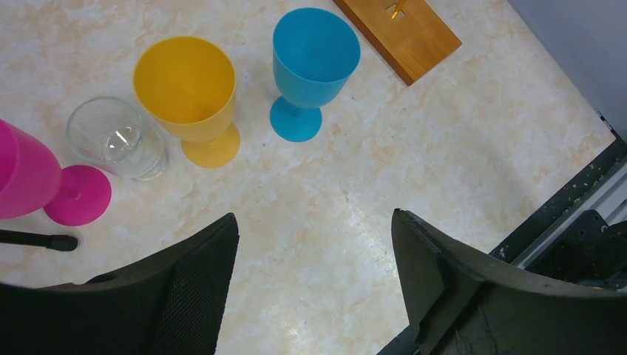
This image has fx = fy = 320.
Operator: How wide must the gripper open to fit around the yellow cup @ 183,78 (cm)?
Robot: 8.1 cm.
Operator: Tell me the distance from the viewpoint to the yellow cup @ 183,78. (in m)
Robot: 0.315 m.
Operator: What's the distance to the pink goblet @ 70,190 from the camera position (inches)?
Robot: 14.9 in.
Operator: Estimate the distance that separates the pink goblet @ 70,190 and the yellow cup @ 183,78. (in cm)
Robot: 20.8 cm.
